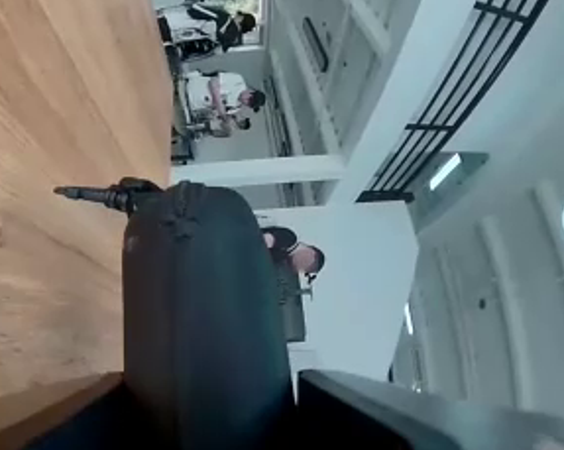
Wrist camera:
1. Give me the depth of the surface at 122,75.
roughly 38.3 cm
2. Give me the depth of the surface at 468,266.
roughly 422.6 cm
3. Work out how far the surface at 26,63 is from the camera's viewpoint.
roughly 15.7 cm
